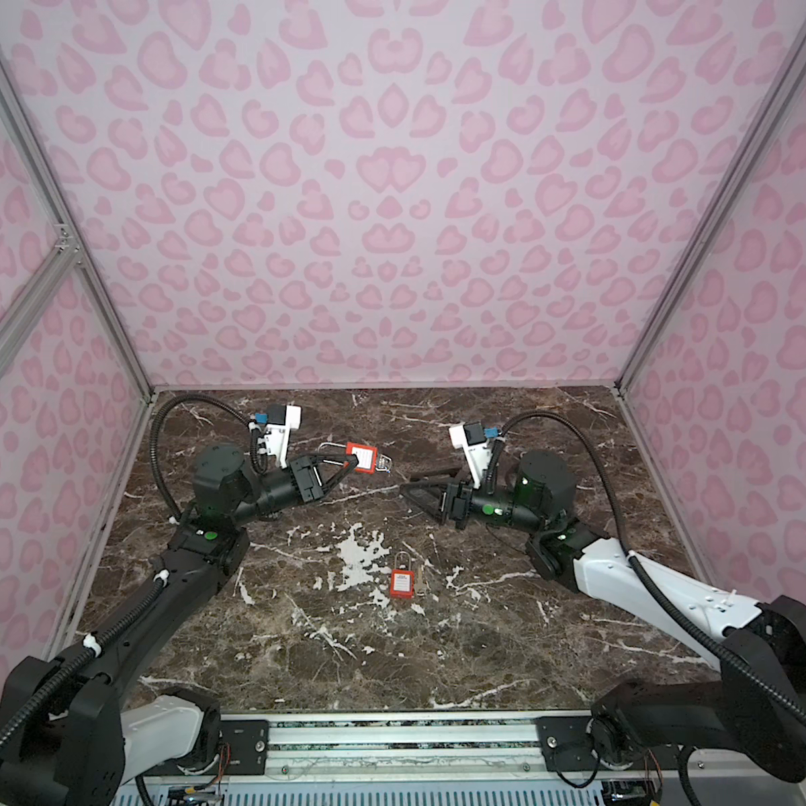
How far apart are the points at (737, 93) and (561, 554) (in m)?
0.786
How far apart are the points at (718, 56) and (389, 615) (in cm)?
102.2
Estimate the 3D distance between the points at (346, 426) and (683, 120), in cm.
82.5
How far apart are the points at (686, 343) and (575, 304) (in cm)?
23.8
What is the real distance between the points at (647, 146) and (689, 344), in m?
0.408
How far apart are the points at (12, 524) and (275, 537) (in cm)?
43.8
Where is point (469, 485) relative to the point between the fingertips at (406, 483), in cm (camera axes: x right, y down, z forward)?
7.9, -0.5, -7.1
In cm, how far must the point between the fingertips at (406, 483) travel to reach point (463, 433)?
12.1
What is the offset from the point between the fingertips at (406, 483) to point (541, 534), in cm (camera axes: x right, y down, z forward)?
16.7, 5.6, -10.2
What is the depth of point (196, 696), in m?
0.673
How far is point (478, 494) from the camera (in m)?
0.696
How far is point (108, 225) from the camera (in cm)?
94.8
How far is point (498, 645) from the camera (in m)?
0.845
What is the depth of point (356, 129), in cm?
84.3
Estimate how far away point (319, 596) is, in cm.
90.2
